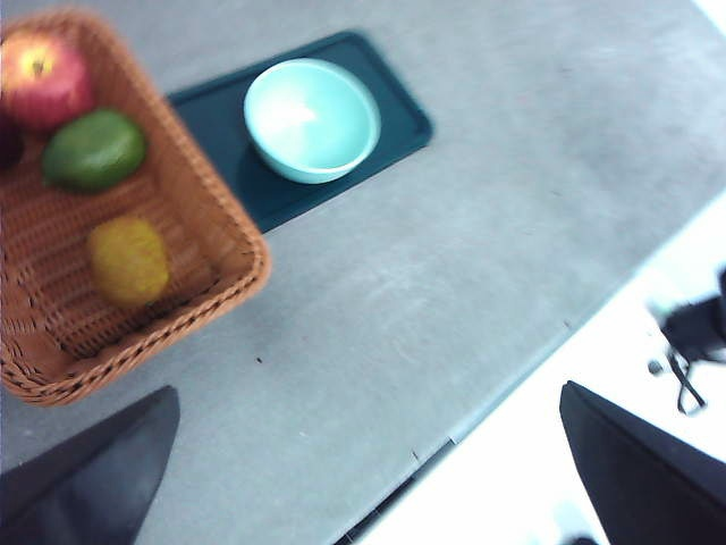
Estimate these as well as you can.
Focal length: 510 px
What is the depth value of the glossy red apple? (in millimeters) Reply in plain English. I'd estimate 390 millimetres.
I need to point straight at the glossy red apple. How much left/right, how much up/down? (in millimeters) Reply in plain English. Move the gripper 249 millimetres to the left and 72 millimetres up.
